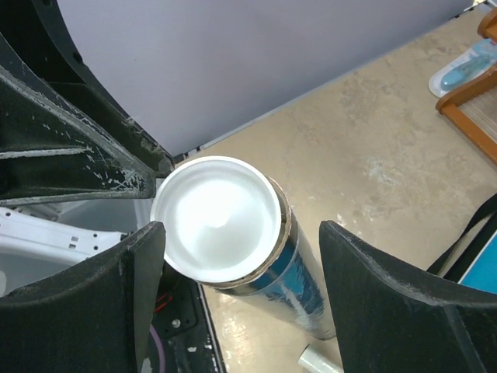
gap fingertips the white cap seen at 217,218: 0.03 metres
